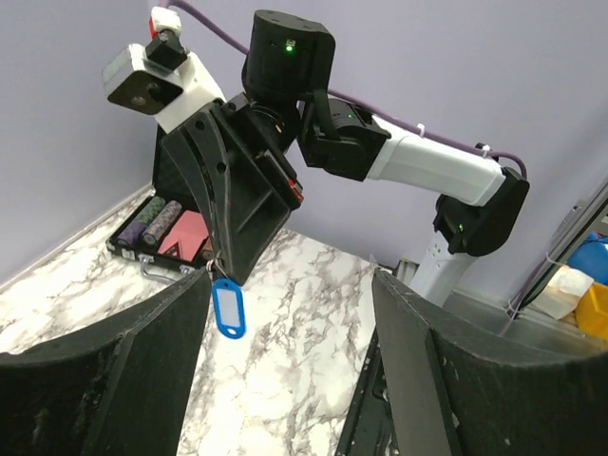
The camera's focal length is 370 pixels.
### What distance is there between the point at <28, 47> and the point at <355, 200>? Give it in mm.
727 mm

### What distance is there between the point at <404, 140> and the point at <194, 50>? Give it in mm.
705 mm

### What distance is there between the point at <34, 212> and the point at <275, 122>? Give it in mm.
692 mm

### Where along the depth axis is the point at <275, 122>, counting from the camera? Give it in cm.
32.4 cm

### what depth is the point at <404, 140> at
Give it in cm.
38.2 cm

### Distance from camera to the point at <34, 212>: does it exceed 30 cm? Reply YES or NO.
YES

